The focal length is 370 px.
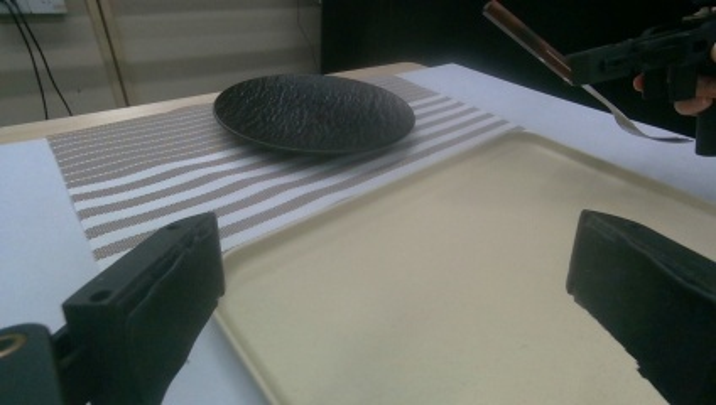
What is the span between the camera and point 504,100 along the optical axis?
1.761ft

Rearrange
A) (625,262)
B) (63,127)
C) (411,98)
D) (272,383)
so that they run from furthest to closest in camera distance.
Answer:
(411,98)
(63,127)
(272,383)
(625,262)

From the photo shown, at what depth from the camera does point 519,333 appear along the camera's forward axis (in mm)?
202

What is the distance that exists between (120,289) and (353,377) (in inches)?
5.45

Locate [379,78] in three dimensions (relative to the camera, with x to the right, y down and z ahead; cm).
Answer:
(3.3, -19.5, 57.4)

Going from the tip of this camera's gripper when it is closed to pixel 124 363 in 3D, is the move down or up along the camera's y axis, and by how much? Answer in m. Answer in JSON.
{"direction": "down", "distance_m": 0.018}

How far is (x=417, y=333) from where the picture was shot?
196 mm

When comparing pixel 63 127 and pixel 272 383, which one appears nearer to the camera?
pixel 272 383

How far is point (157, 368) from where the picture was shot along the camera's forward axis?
2.52 inches

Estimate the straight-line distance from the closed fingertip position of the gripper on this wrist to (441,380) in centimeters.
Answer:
10.4

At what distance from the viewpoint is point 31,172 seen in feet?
0.93

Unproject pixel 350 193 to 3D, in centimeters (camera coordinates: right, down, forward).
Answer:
(-0.6, -0.8, 30.2)

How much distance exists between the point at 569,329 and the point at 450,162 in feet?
0.58

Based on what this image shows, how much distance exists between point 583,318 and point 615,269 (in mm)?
169

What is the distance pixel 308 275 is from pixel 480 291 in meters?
0.11

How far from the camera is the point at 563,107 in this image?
0.54 metres

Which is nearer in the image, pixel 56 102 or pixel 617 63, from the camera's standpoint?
pixel 617 63

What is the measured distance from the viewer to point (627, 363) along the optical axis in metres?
0.19

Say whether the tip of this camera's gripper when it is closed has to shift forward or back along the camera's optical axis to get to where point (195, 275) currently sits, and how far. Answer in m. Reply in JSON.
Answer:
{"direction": "back", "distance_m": 0.037}

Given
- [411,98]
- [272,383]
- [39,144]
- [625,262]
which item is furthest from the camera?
[411,98]

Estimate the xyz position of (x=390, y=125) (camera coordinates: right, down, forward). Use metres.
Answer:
(0.034, -0.081, 0.387)

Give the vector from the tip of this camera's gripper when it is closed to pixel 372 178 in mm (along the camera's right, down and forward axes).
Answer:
(3, -29, 211)

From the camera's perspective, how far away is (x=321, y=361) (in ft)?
0.58

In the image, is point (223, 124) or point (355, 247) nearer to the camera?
point (355, 247)

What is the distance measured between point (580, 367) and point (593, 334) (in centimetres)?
2.8

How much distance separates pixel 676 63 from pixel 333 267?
0.28m

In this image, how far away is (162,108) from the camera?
1.323ft
